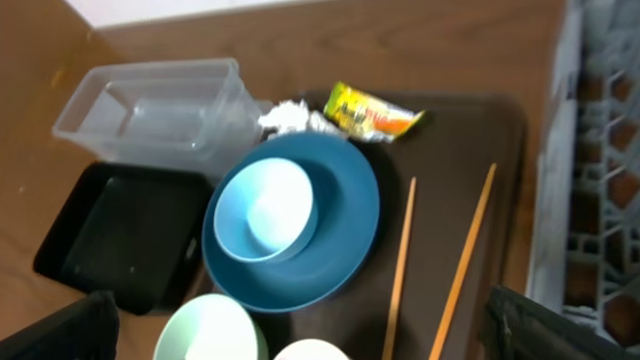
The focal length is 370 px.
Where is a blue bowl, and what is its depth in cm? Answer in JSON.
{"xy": [267, 208], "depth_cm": 44.9}
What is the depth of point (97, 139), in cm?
51.2
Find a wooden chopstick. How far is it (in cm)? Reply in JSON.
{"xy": [445, 322], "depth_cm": 32.2}
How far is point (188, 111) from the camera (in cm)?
61.5
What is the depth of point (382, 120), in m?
0.432
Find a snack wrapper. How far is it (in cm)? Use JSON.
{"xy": [373, 120], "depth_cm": 43.9}
